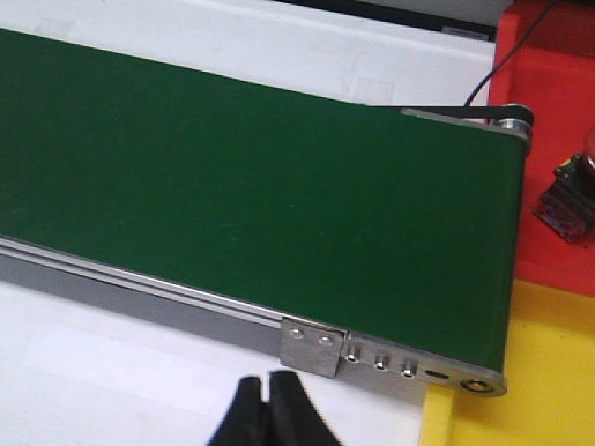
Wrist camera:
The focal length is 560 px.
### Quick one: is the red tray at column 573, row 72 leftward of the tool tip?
No

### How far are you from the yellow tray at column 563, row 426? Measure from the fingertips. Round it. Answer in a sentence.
I'd put it at 27cm.

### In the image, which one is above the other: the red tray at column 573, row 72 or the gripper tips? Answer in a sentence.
The red tray at column 573, row 72 appears above the gripper tips in the image.

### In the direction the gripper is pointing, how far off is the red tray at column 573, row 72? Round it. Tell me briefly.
37cm in the pointing direction.

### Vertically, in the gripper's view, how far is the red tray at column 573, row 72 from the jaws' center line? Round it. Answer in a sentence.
Shift 6cm up to line up.

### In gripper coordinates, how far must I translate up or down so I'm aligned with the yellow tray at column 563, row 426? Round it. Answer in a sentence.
Shift 13cm down.

